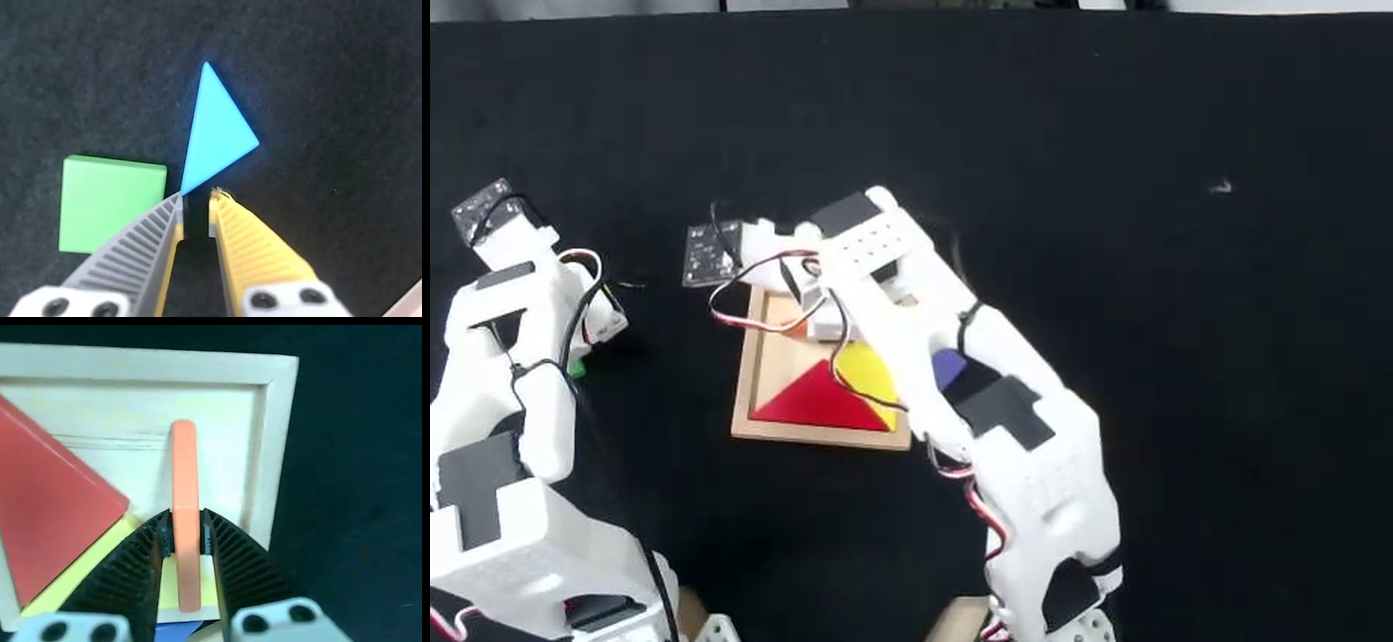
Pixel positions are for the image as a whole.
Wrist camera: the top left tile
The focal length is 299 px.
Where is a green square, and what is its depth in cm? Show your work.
Pixel: (109, 201)
Edge pixels: (61, 202), (148, 209)
Size in pixels = √((148 − 61)² + (209 − 202)²) = 87 px
Real size ≈ 3.0 cm
Distance from the camera = focal length × real size / size in pixels = 299 × 3.0 / 87 = 10.3 cm
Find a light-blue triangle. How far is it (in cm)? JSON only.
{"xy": [214, 126], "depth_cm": 10.5}
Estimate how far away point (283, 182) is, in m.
0.121
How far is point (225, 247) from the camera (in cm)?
9.1
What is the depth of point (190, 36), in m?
0.104
